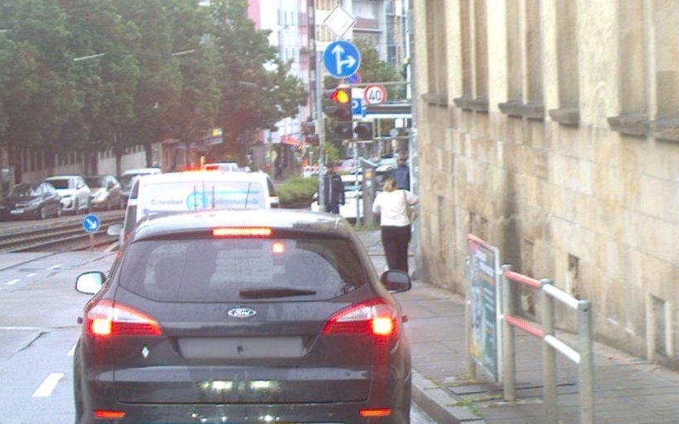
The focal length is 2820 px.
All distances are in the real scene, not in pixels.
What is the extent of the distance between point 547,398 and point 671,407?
1.50 m

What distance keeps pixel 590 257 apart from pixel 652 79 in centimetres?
415

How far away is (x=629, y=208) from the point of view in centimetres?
2424

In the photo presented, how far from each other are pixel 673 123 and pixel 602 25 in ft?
17.1

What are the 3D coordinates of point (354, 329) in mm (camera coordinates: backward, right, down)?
(-14209, 78, 589)

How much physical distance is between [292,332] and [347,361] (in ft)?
1.03

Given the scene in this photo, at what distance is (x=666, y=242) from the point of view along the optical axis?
22.3 m

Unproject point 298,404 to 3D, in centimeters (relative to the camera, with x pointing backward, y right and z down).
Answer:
(-1415, -21, 96)

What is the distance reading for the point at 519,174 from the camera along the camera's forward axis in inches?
1294

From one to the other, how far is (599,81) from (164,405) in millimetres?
13425

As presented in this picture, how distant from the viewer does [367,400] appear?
14219mm

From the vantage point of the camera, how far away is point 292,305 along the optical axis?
46.7ft

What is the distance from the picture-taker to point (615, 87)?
24.8m

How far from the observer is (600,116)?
2674 centimetres

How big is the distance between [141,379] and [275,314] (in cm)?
76

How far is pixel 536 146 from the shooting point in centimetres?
3117

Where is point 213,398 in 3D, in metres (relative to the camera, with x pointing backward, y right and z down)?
(-14.10, -0.63, 0.93)

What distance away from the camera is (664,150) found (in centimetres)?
2226
